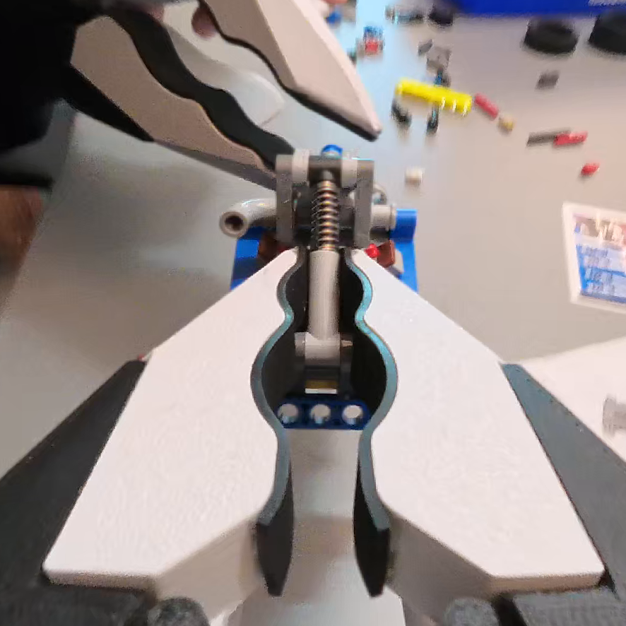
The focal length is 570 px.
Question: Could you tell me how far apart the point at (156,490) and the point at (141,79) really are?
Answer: ~148 millimeters

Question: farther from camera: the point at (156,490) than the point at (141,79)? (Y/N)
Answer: N

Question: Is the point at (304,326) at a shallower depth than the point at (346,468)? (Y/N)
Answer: Y

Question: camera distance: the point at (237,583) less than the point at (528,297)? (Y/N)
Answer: Y

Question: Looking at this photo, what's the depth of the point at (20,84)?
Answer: ~265 millimeters

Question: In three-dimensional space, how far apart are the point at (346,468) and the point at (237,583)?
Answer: ~147 millimeters

